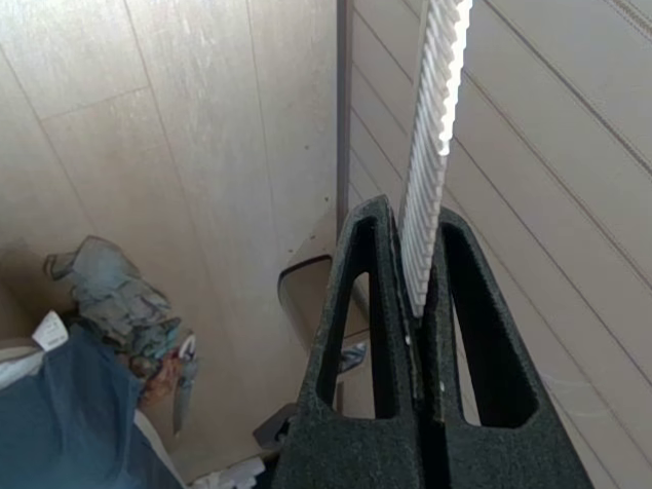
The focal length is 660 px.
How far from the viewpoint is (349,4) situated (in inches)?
45.99

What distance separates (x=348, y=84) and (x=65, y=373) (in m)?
0.73

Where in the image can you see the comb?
(442, 55)

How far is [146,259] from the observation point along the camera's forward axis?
1.49 m

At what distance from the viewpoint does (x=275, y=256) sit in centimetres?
169.1

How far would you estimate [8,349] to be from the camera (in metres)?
1.04

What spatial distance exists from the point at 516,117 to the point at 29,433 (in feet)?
2.70

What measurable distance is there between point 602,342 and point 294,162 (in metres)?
0.81

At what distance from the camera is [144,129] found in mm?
1228

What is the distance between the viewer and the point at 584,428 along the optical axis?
96.2 centimetres

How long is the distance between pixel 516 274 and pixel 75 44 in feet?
2.53

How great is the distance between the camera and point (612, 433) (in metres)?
0.90

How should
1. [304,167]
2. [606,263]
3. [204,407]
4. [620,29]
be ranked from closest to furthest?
[620,29]
[606,263]
[304,167]
[204,407]

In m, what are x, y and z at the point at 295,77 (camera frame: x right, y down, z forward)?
(-0.058, -0.324, 1.290)

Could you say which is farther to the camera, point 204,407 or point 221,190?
point 204,407

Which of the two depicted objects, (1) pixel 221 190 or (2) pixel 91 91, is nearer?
(2) pixel 91 91

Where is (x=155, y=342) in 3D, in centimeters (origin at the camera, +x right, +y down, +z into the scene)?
(-42.1, 24.3, 166.5)

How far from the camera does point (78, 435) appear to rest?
1.00m
